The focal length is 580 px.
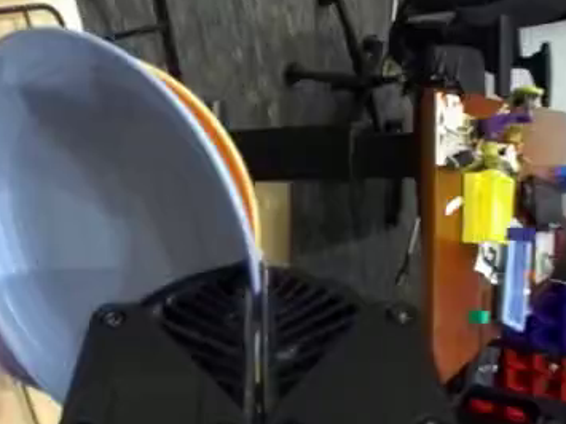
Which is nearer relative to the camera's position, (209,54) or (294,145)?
(294,145)

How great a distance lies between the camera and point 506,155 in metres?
1.495

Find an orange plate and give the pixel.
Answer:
(230,161)

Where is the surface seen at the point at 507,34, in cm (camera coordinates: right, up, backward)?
(64.1, 50.9, -172.8)

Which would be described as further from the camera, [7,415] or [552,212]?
[552,212]

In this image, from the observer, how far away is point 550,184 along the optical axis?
6.728 ft

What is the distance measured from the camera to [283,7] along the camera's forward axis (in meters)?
2.074

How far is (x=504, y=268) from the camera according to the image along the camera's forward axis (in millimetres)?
1690

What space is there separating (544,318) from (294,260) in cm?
184.4

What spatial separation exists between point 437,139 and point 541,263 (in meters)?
0.975

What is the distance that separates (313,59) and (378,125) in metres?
0.437

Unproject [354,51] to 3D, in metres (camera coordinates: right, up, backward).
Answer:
(0.278, 0.629, -2.335)

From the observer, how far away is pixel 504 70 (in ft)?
5.596

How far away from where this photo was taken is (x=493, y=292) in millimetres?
1688

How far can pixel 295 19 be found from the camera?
7.028 feet

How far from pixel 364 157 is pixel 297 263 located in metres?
0.925

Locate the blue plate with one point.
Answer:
(77, 208)

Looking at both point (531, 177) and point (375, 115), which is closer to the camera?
point (531, 177)

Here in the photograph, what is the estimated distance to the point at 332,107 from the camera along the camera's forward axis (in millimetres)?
2367
